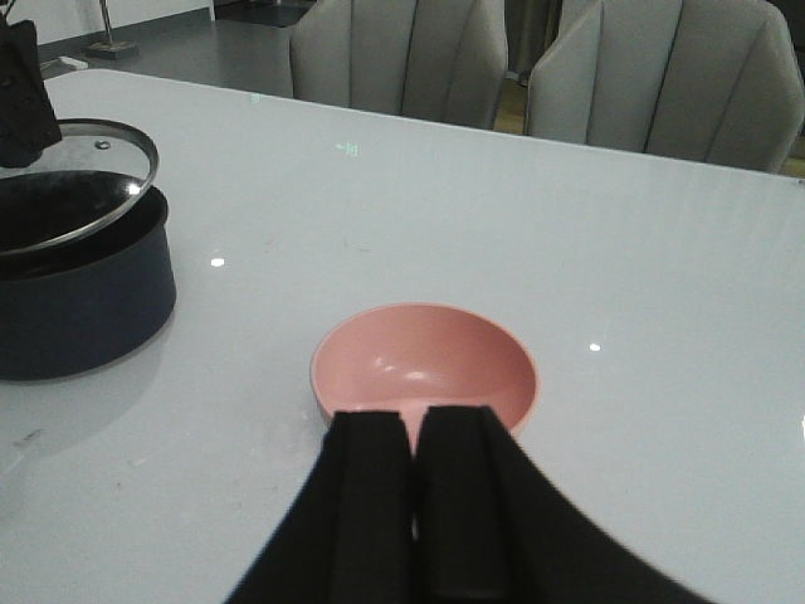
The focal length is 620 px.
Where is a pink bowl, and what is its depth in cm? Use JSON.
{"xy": [411, 357], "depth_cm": 41.4}
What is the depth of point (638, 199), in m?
0.717
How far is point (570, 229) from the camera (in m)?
0.648
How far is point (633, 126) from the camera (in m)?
1.236
